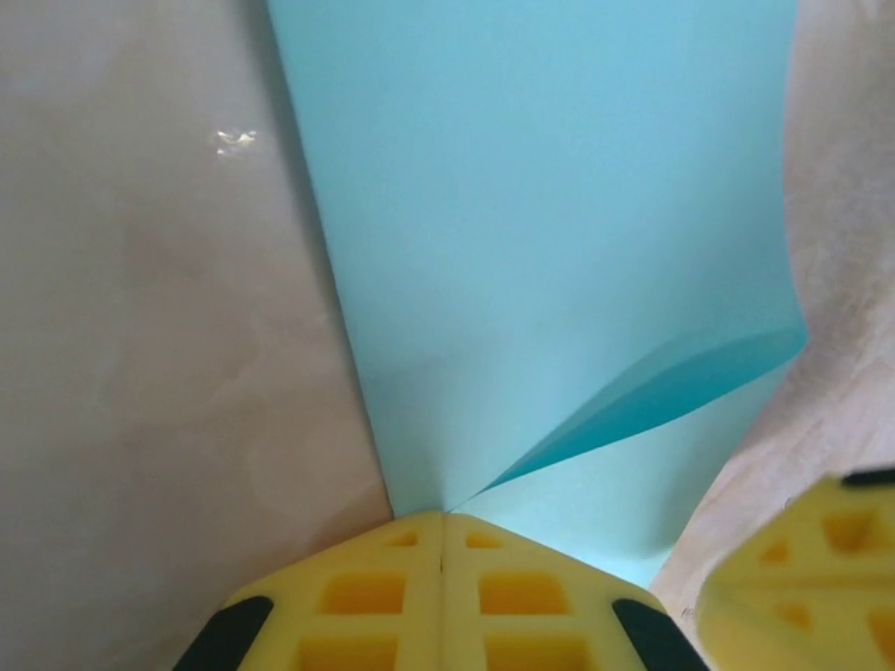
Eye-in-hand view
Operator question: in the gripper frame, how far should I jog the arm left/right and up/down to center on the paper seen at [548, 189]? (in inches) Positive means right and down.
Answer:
[0.6, -2.2]
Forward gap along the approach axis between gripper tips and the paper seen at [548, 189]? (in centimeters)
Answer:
1.5
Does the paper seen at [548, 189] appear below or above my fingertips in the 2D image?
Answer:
above
